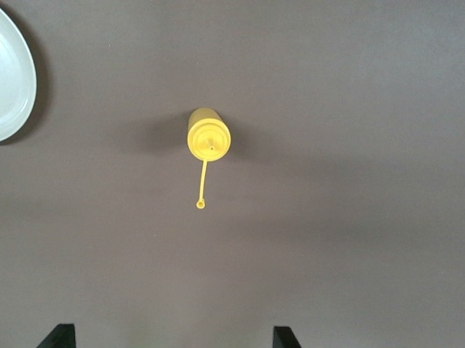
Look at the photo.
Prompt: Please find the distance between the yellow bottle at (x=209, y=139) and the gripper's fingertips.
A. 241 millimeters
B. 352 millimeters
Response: A

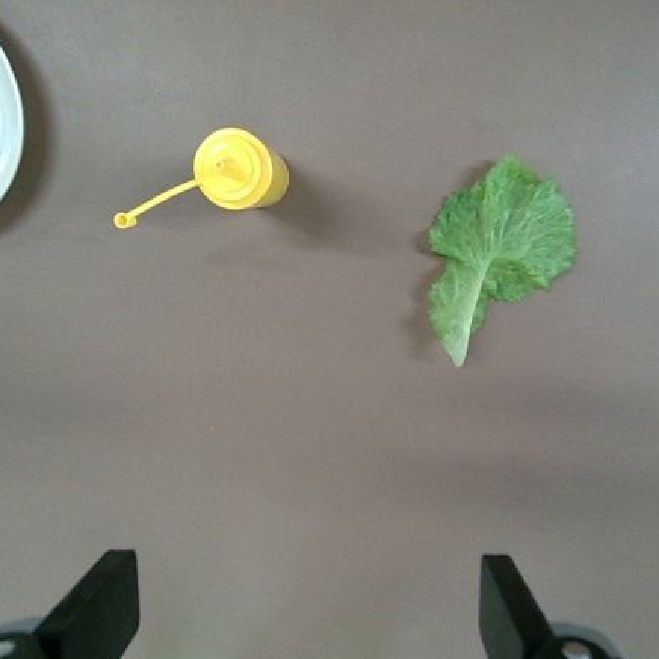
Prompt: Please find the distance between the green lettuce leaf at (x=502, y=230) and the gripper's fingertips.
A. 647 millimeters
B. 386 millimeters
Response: B

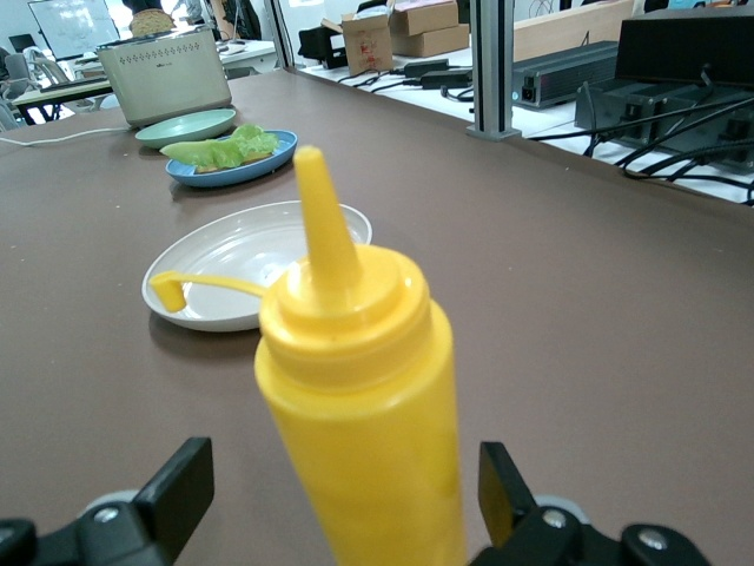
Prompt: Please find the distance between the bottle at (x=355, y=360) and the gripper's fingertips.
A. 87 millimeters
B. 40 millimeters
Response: A

